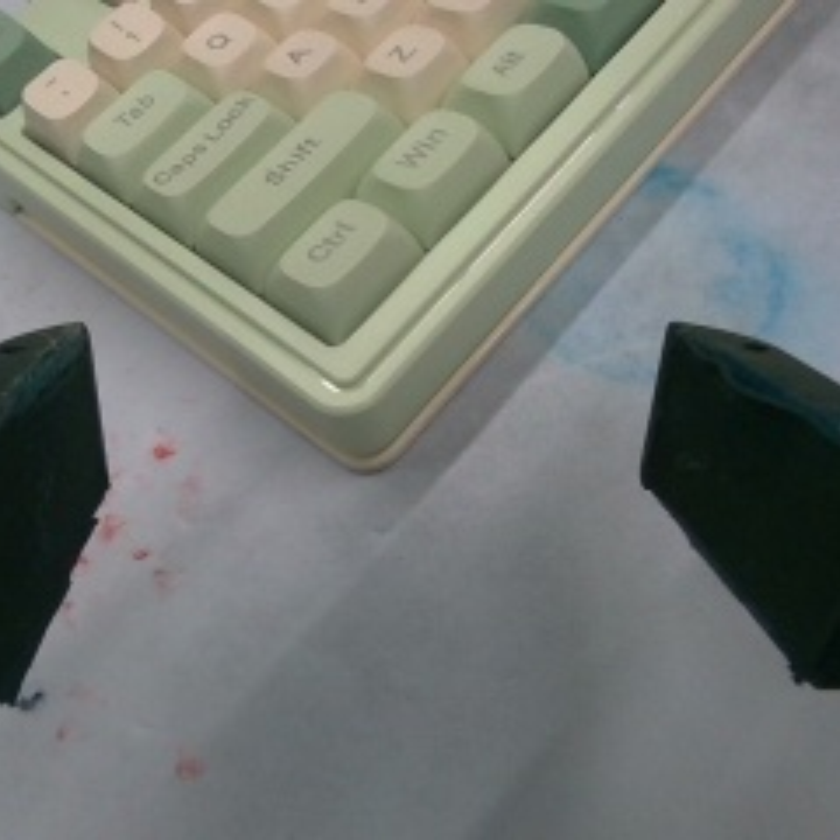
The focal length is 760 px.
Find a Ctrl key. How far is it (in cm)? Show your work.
Pixel: (344, 267)
Edges: (294, 319), (389, 217)
Apparent size = sqrt((389 - 294)^2 + (319 - 217)^2) = 139 px
True size ≈ 2.3 cm
Distance from the camera = focal length * true size / apparent size = 760 * 2.3 / 139 = 12.6 cm
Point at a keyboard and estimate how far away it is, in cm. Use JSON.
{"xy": [327, 169], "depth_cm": 13.1}
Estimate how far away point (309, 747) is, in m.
0.117
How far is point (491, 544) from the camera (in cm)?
12.4
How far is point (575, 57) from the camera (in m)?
0.134
